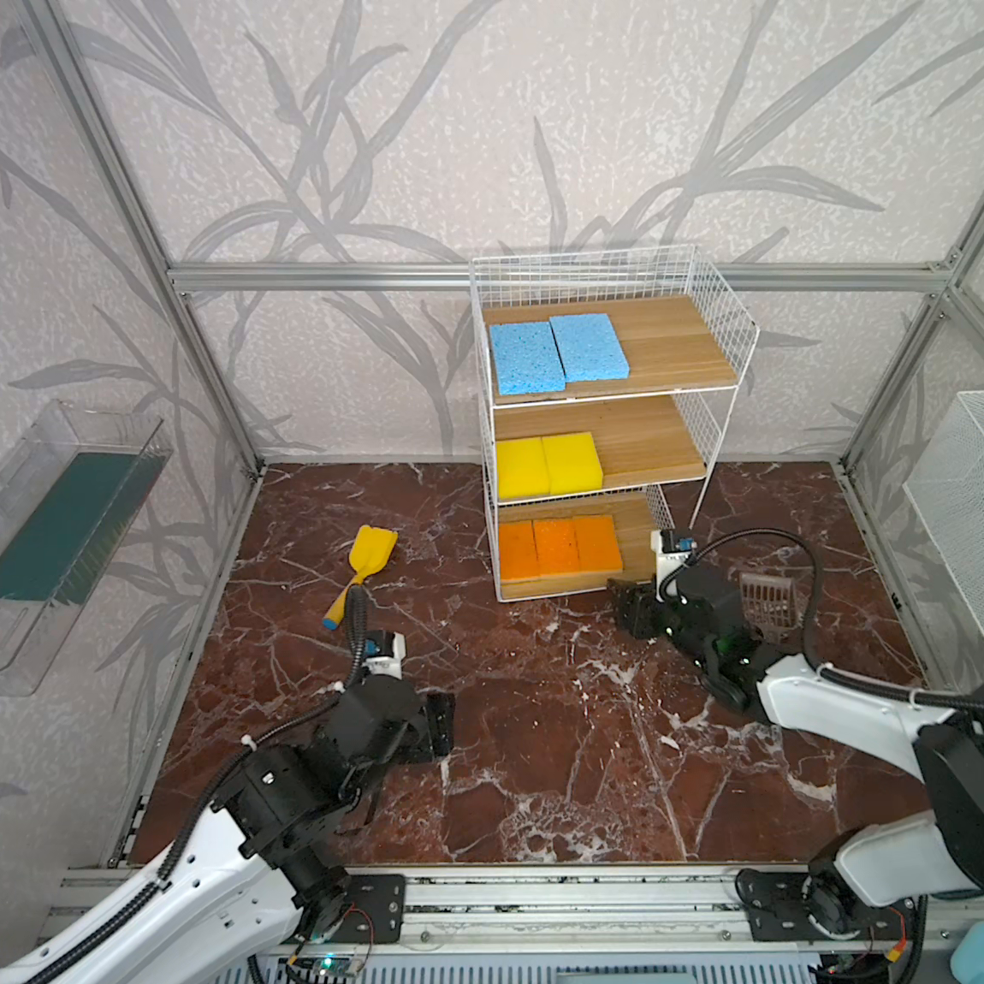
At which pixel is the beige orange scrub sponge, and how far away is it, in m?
(527, 548), 1.068 m
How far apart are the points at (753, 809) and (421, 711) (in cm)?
47.7
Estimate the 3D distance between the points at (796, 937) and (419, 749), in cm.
49.4
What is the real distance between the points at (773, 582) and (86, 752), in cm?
102.4
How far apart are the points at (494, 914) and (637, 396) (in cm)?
64.4
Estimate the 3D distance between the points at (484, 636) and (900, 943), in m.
0.637
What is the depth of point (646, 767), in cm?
86.5
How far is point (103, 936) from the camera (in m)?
0.443
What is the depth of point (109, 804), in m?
0.846
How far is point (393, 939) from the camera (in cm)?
72.9
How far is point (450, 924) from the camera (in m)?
0.744
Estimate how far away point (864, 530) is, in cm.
115.7
